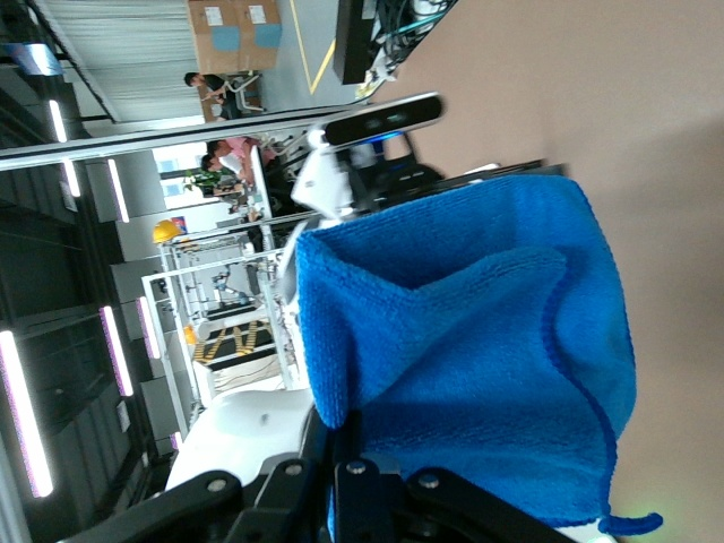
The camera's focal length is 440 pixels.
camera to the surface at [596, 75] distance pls 0.588 meters
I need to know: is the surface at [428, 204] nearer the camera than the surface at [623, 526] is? Yes
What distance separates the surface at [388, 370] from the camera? 0.142 meters
